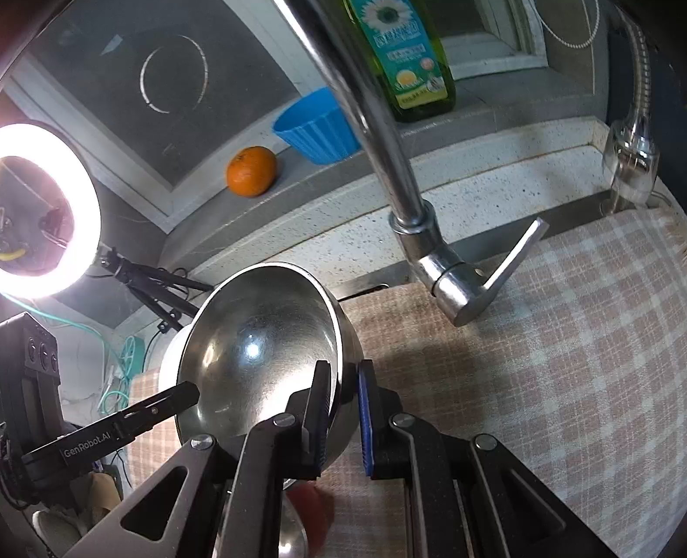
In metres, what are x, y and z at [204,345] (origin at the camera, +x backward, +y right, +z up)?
(-0.183, -0.108, -0.050)

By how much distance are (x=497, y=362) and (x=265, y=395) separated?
0.17 meters

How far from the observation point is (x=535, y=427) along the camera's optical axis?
137 millimetres

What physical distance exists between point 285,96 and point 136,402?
1.955 ft

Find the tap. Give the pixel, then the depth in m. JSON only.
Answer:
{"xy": [385, 140], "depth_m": 0.129}

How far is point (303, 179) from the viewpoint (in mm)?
319

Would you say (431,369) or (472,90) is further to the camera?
(472,90)

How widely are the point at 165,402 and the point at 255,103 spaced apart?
40.1 cm

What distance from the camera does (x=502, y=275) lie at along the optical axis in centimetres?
15.8

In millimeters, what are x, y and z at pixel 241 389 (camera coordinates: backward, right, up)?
(-176, -75, -80)

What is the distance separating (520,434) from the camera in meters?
0.14

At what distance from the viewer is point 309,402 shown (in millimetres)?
87

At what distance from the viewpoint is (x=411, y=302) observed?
0.759ft

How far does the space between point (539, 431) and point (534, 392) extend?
3.1 centimetres

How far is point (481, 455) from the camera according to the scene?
5.5 centimetres

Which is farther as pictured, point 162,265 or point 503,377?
point 162,265

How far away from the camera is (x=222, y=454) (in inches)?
2.44
